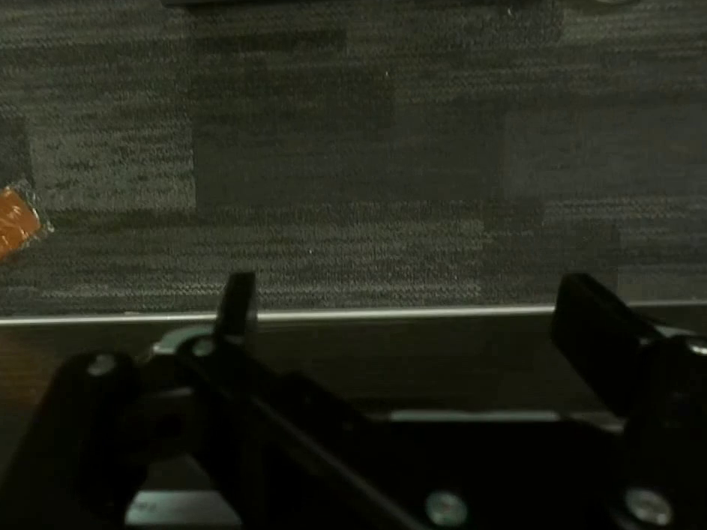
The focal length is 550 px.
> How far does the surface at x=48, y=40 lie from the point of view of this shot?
944 mm
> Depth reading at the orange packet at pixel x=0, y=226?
987 mm
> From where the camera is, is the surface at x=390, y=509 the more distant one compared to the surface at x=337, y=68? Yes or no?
no
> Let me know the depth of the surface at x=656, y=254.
965 mm
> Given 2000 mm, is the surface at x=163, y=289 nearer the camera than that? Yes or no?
yes
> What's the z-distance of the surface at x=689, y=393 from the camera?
98 mm
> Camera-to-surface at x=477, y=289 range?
967 mm
